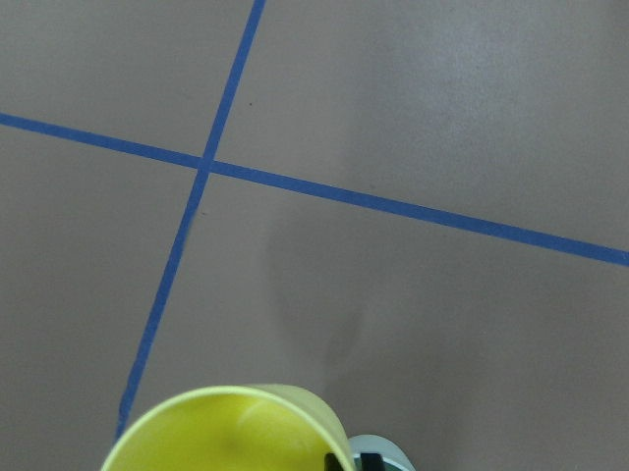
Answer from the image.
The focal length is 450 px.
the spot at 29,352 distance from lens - 35.7 cm
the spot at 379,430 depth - 31.0 cm
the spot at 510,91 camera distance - 33.6 cm
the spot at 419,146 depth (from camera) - 33.9 cm
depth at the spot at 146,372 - 34.1 cm
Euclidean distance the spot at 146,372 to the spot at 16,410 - 11.2 cm
